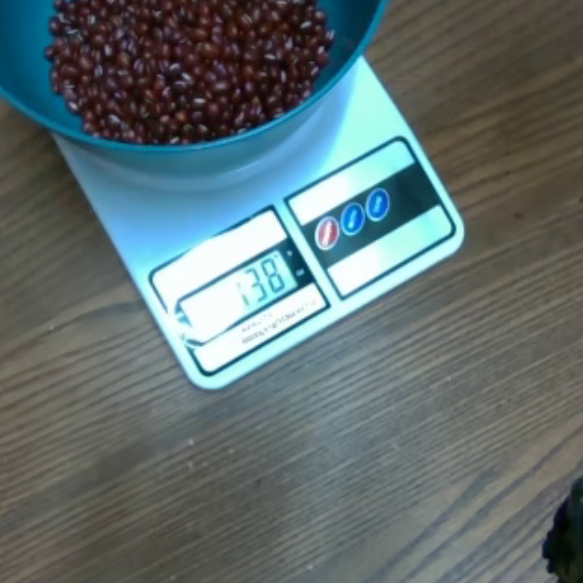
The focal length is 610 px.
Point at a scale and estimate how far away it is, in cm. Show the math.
Position in the image: (265, 244)
Opposite edges: (129, 268), (401, 117)
Size in pixels = √((401 − 129)² + (268 − 117)²) = 311 px
True size ≈ 15.1 cm
Distance = focal length × true size / size in pixels = 610 × 15.1 / 311 = 29.6 cm
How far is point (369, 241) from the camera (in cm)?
29.2
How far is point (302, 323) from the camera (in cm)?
28.6
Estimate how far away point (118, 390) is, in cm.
29.2
